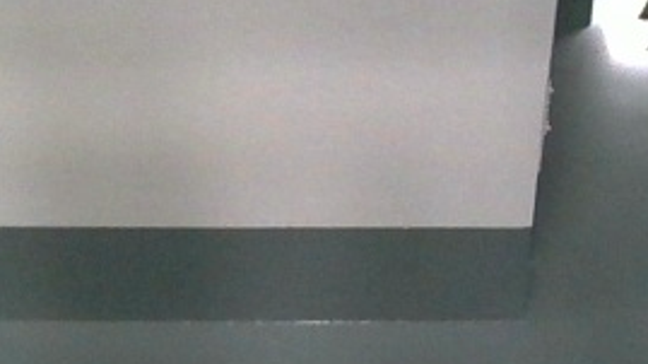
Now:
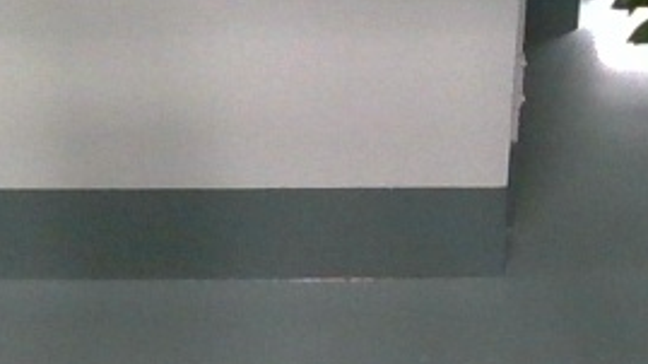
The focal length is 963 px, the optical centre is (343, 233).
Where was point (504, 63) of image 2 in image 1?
[535, 99]
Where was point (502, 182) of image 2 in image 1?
[527, 222]
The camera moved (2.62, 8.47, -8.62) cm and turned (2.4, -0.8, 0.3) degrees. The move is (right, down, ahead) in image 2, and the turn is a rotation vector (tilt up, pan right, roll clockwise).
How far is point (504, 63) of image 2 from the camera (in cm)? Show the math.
In image 1: (535, 99)
Lens distortion: small
Without the rotation = (535, 99) rotated by (-2.4, 0.8, -0.3) degrees = (547, 139)
Shift in y = 139 − 63 = 76 px
Pixels from centre = 139 − 233 = -94 px
Depth = (focal length × move down − pixels from centre × move ahead) ÷ shift = (963 × 8.47 − (-94) × (-8.62)) ÷ 76 = (8156.61 − 810.28) ÷ 76 = 7346.33 ÷ 76 = 96.7 cm
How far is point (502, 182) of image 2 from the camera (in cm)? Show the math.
In image 1: (527, 222)
Lens distortion: small
Without the rotation = (527, 222) rotated by (-2.4, 0.8, -0.3) degrees = (541, 261)
Shift in y = 261 − 182 = 79 px
Pixels from centre = 261 − 233 = 28 px
Depth = (focal length × move down − pixels from centre × move ahead) ÷ shift = (963 × 8.47 − 28 × (-8.62)) ÷ 79 = (8156.61 − (-241.36)) ÷ 79 = 8397.97 ÷ 79 = 106.3 cm
